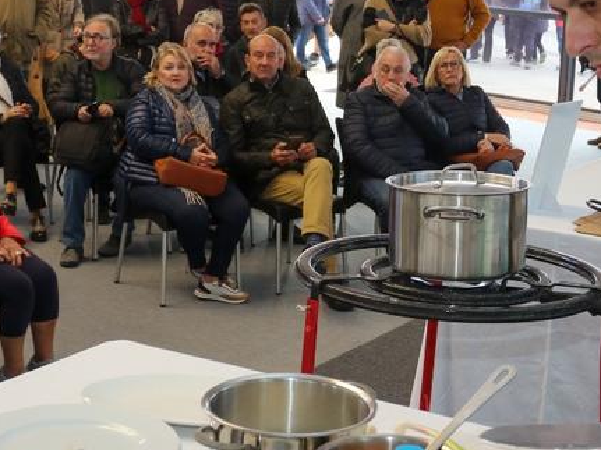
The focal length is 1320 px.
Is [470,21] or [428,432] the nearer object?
[428,432]

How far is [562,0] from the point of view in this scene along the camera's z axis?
153cm

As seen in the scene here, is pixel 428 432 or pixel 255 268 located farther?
pixel 255 268

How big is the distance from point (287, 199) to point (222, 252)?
388 millimetres

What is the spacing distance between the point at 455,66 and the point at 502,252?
4.31 metres

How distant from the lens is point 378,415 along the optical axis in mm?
2029

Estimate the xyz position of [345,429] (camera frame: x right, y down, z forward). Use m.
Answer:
(0.05, 0.24, 1.55)

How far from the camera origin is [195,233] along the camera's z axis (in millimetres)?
5656

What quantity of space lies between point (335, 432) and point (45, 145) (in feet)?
17.6

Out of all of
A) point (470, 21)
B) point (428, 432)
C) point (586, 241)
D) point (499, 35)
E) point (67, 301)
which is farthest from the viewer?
point (499, 35)

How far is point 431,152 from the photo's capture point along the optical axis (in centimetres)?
616

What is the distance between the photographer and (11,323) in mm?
4337

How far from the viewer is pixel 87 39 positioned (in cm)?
647

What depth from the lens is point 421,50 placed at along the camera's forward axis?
791 cm

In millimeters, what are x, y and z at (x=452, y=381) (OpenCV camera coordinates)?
(398, 408, 3445)

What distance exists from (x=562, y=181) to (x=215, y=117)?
2.33 metres

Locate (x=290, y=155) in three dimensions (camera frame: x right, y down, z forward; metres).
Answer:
(-0.04, -0.31, 5.81)

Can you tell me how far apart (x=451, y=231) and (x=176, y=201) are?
11.8 ft

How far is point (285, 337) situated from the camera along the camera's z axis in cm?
520

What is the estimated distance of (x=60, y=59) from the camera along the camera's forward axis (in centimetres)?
642

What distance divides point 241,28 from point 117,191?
223 cm

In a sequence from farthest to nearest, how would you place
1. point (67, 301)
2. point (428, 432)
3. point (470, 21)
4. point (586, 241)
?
point (470, 21) → point (67, 301) → point (586, 241) → point (428, 432)

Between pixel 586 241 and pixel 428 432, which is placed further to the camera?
pixel 586 241
